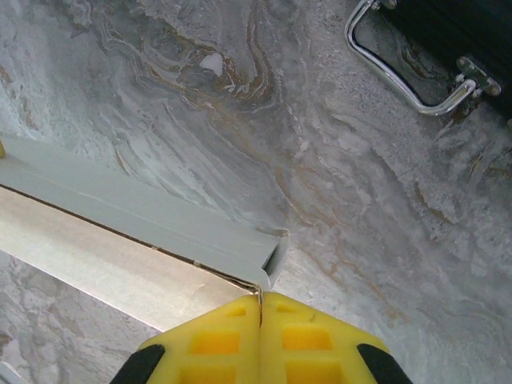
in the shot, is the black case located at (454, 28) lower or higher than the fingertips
In the shot, the black case located at (454, 28) appears higher than the fingertips.
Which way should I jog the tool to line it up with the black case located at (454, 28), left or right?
Hmm, right.
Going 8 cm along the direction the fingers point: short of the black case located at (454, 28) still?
Yep
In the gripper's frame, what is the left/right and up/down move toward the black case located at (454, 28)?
It's 13.0 cm to the right and 8.3 cm up in the gripper's frame.
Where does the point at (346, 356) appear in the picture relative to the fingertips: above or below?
The point at (346, 356) appears below the fingertips in the picture.
